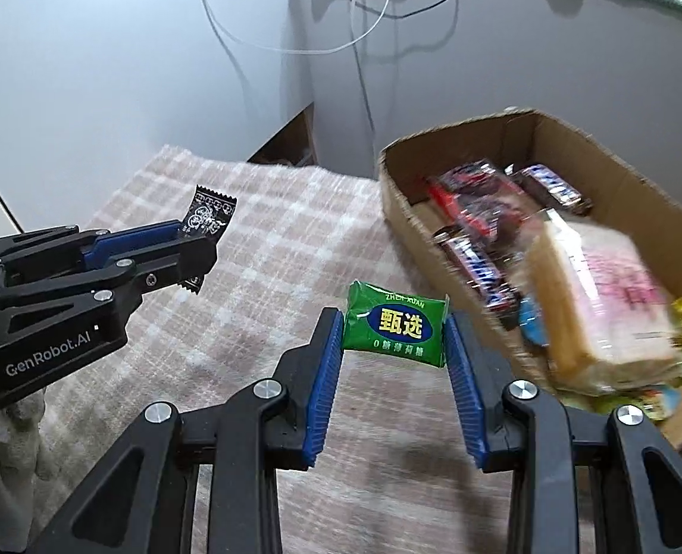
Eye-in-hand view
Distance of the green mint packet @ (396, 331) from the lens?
Approx. 12.0 centimeters
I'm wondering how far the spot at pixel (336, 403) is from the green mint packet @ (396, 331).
Approx. 10.4 centimeters
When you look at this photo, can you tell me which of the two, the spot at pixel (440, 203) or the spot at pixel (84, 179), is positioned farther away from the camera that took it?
The spot at pixel (84, 179)
